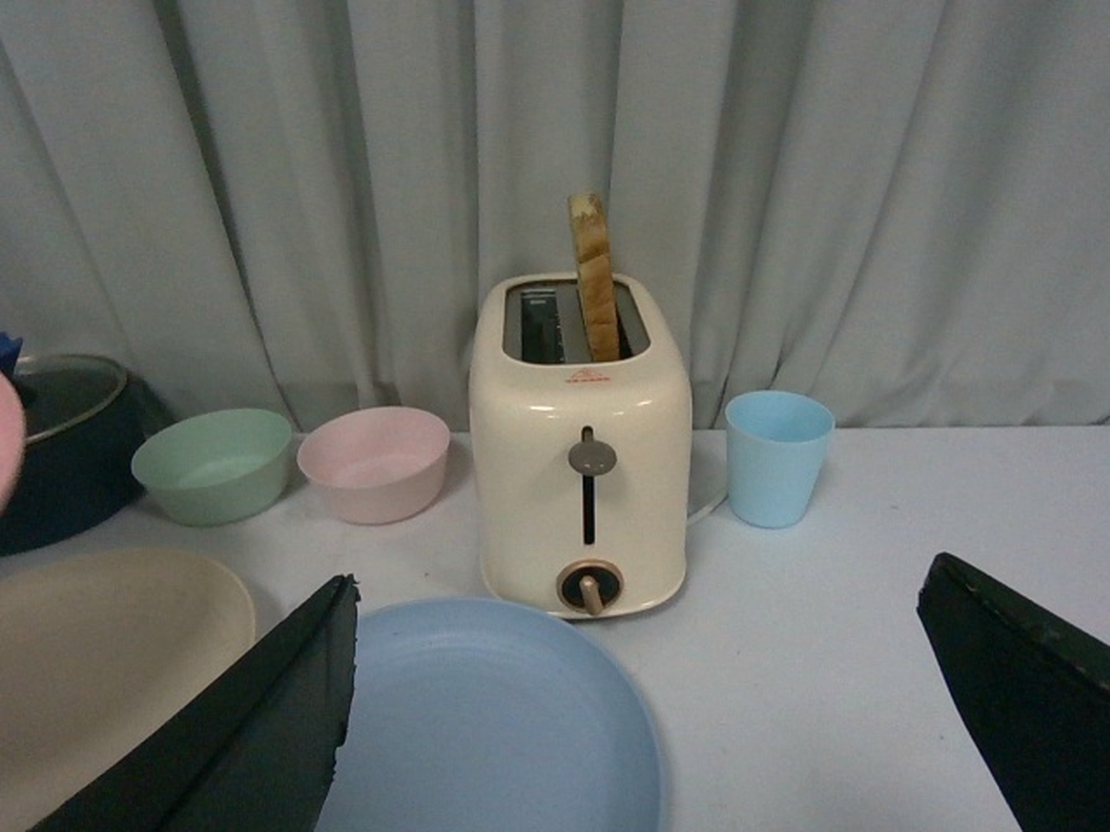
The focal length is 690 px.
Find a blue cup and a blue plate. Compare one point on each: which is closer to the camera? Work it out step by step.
Blue cup: at (772, 446), depth ≈ 46.3 cm
Blue plate: at (495, 720), depth ≈ 37.1 cm
Depths: 37.1 < 46.3
Closer to the camera: blue plate
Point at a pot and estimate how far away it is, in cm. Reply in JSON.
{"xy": [78, 399], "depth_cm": 52.4}
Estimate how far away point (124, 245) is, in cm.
51.5
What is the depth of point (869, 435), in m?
0.62
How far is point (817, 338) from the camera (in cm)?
55.3
